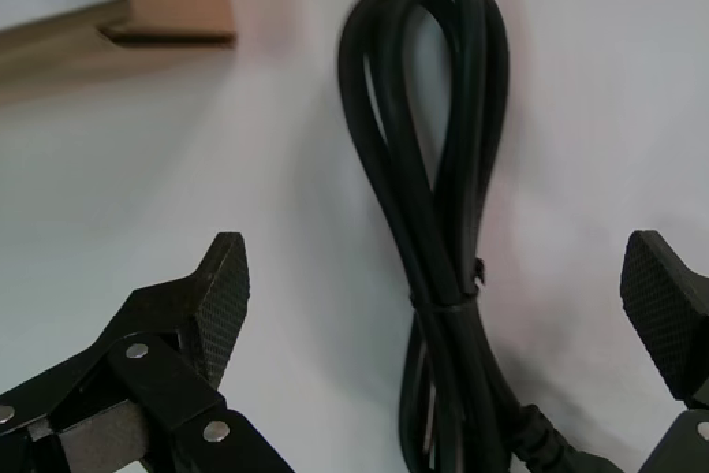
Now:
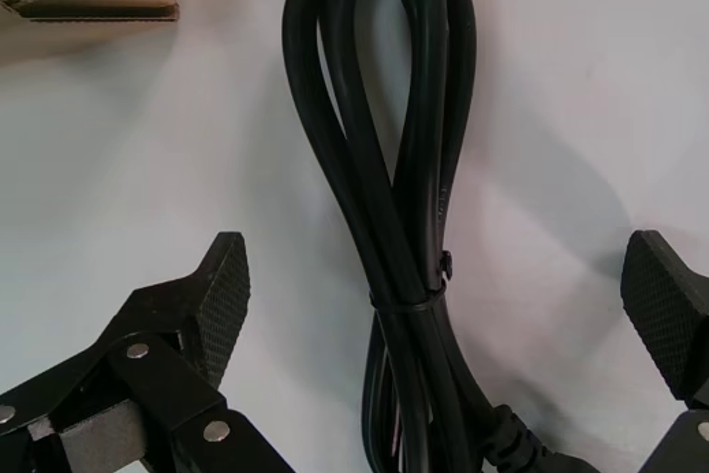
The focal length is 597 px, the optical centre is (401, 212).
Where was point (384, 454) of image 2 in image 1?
[418, 451]
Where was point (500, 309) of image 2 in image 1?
[528, 310]
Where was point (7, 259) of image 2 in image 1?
[65, 264]
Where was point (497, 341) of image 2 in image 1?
[525, 340]
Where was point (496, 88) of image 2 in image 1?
[526, 106]
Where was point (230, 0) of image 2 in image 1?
[284, 28]
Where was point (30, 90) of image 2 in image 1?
[97, 109]
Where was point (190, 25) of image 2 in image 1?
[247, 51]
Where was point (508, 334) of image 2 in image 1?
[535, 334]
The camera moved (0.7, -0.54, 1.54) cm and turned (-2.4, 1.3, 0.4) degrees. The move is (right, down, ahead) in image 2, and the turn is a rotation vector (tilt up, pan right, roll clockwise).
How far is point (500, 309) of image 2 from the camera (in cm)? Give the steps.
In image 1: (528, 310)
Lens distortion: small
Without the rotation = (528, 310) rotated by (2.4, -1.3, -0.4) degrees = (514, 283)
Disparity in y = 283 - 309 = -26 px
Pixels from centre = 283 - 212 = 71 px
Depth = (focal length · move down - pixels from centre · move ahead) / disparity = (597 · (-0.54) - 71 · 1.54) / (-26) = (-322.38 - 109.34) / (-26) = -431.72 / (-26) = 16.6 cm
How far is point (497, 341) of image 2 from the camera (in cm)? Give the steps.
In image 1: (525, 340)
Lens distortion: small
Without the rotation = (525, 340) rotated by (2.4, -1.3, -0.4) degrees = (511, 313)
Disparity in y = 313 - 341 = -28 px
Pixels from centre = 313 - 212 = 101 px
Depth = (focal length · move down - pixels from centre · move ahead) / disparity = (597 · (-0.54) - 101 · 1.54) / (-28) = (-322.38 - 155.54) / (-28) = -477.92 / (-28) = 17.1 cm
